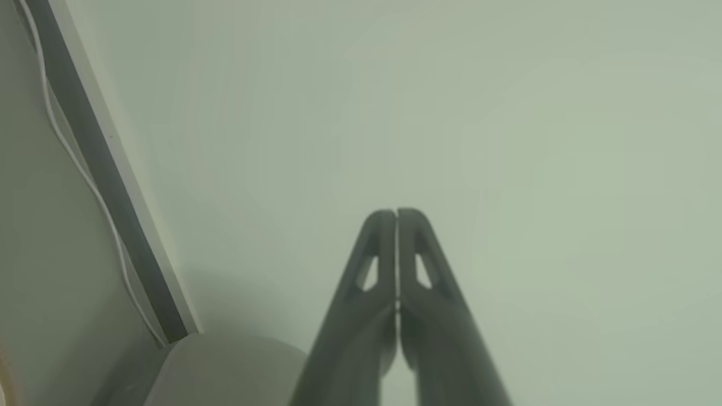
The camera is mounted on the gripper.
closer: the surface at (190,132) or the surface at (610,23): The surface at (610,23)
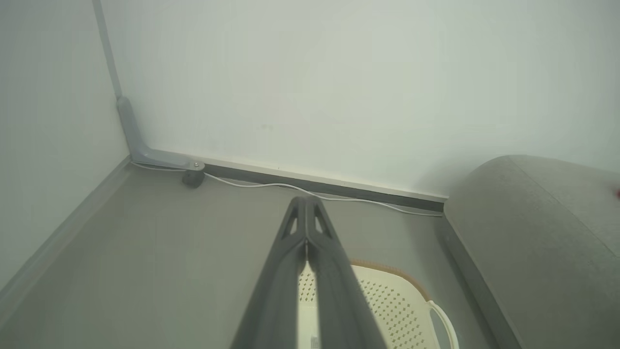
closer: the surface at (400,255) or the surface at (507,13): The surface at (507,13)
